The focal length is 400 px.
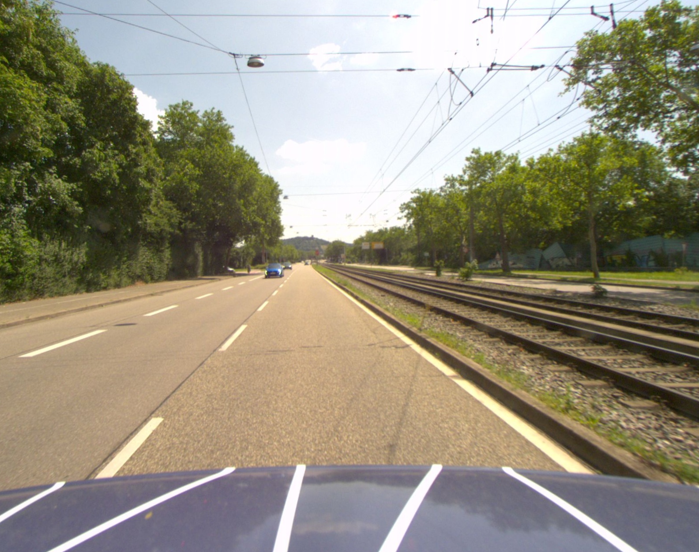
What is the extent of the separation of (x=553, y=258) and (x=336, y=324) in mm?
61540

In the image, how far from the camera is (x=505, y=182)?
37.2 m

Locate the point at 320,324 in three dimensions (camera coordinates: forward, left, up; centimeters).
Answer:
(1049, 86, -125)

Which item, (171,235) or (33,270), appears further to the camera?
(171,235)

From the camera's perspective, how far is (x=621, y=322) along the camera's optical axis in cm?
1084

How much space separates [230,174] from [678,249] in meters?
51.4

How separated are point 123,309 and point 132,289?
977 cm

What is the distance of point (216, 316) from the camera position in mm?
12515

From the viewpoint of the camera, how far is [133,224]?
24.8 metres

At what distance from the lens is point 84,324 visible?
11.5m

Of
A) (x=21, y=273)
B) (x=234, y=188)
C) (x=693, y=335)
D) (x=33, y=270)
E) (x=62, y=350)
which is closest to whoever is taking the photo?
(x=62, y=350)

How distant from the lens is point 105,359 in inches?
272

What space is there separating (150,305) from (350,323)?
10.6m

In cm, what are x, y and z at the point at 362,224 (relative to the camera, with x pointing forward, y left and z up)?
(4976, -122, 630)

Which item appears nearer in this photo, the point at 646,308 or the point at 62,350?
the point at 62,350

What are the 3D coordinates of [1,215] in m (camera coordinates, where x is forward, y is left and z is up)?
(15.23, 14.78, 2.56)

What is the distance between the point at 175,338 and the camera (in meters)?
8.94

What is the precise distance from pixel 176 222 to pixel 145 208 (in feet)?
20.1

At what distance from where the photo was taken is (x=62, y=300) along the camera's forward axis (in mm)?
17224

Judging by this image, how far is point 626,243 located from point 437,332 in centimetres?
5719

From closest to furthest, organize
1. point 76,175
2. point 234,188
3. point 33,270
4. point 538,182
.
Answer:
1. point 33,270
2. point 76,175
3. point 538,182
4. point 234,188

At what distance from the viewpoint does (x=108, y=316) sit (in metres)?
13.2

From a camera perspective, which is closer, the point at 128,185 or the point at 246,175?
the point at 128,185
